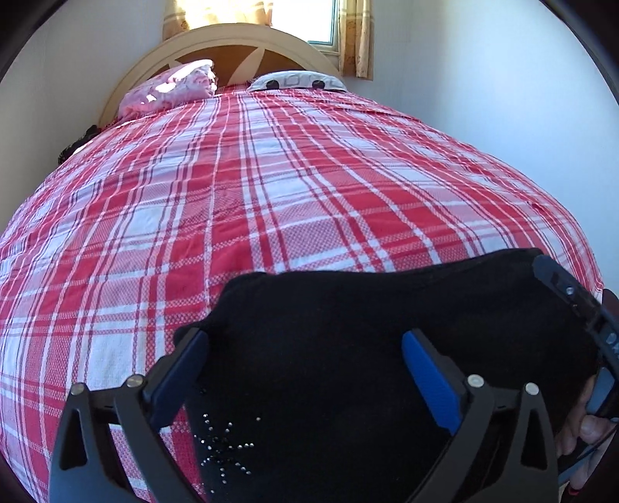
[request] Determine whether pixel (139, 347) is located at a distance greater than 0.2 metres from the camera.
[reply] no
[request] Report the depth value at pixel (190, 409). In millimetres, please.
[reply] 90 millimetres
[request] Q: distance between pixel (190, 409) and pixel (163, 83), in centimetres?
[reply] 138.4 centimetres
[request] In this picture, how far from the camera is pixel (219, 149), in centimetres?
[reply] 35.1 centimetres
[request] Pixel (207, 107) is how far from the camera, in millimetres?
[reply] 707 millimetres
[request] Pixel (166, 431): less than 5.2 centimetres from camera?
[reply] no
